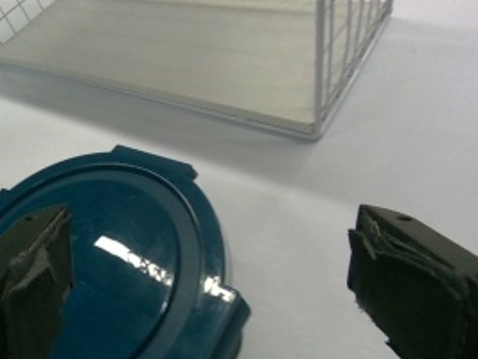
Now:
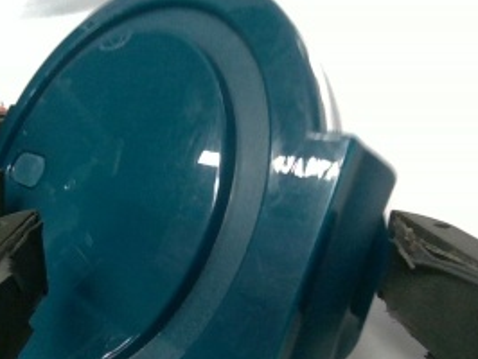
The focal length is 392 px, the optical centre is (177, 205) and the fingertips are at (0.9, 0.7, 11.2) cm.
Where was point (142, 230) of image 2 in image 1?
[112, 312]
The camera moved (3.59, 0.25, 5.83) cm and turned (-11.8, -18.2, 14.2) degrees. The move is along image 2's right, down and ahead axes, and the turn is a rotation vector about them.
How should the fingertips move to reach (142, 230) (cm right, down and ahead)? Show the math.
Same point in image 1: (112, 312)
Lens distortion: small
With the camera's turn undone = (112, 312) rotated by (11.8, 18.2, -14.2) degrees = (255, 226)
Disparity in x = 255 - 142 = 113 px
Pixels from centre = 255 - 177 = 78 px
Depth = (focal length · move right - pixels from centre · move ahead) / disparity = (392 · 3.59 - 78 · 5.83) / 113 = (1407.28 - 454.74) / 113 = 952.54 / 113 = 8.4 cm
Right of the camera = (x - centre x) · depth / focal length = (142 - 177) · 8.4 / 392 = -0.8 cm
Down from the camera = (y - centre y) · depth / focal length = (230 - 205) · 8.4 / 392 = 0.5 cm
From the fingertips = (right, down, depth) - fingertips = (-0.8, 0.5, 8.4) - (0.9, 0.7, 11.2) = (-1.7, -0.2, -2.8) cm
Would closing now pinch that exact spot? maybe
